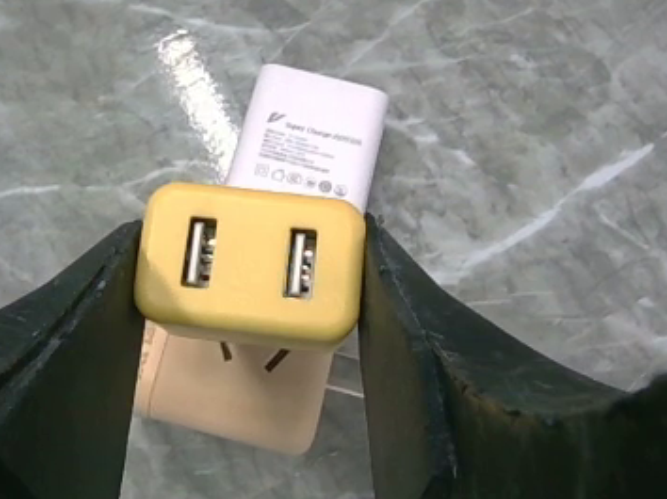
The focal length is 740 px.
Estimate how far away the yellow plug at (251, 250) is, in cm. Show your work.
True span ≈ 2.6 cm
Edges: (241, 341), (259, 191)
Span in pixels = √((259 − 241)² + (341 − 191)²) = 151 px
Depth = focal length × true span ÷ span in pixels = 740 × 2.6 ÷ 151 = 12.7 cm
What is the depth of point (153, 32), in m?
0.281
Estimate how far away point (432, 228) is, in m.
0.259
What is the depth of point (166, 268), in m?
0.130
